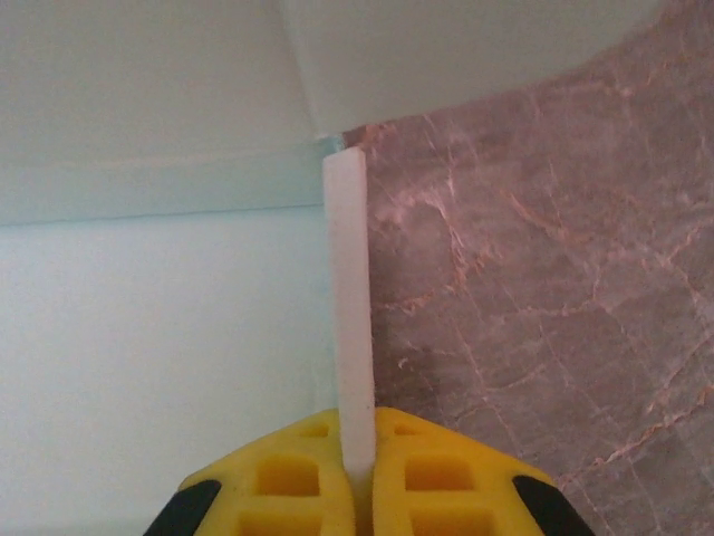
<question>Distance of pixel [667, 300] from the lens? A rough figure will do. Tell me briefly.</question>
<answer>I'd say 13 centimetres.</answer>
<question>What is the depth value of pixel [216, 400]? A rough figure will do. Tell me briefly.</question>
<answer>Maybe 12 centimetres.</answer>
<question>20 centimetres — is pixel [89, 111] closer than that to the camera?</question>
<answer>Yes</answer>
<question>Depth of pixel [606, 203] from the viewer? A rough figure will do. Tell me briefly.</question>
<answer>Maybe 13 centimetres.</answer>
<question>distance camera pixel [8, 347]
A rough figure will do. Tell me briefly.</question>
<answer>Pixel [8, 347] sits about 12 centimetres away.</answer>
<question>Please report the distance between the lens and pixel [31, 174]. A rough figure will do. Tell me briefly.</question>
<answer>About 12 centimetres from the camera.</answer>
<question>From this vantage point, how far off is pixel [17, 325]? A rough figure will do. Tell me briefly.</question>
<answer>Looks like 12 centimetres.</answer>
